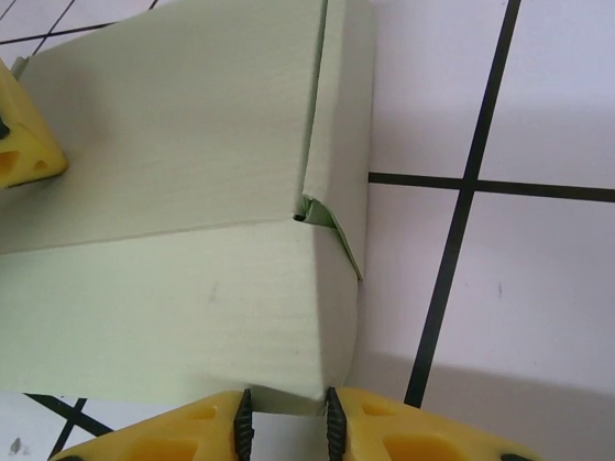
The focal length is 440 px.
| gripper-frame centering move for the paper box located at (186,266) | Left by 2.4 cm, up by 2.3 cm. |
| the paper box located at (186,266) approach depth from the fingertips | 2.3 cm. |
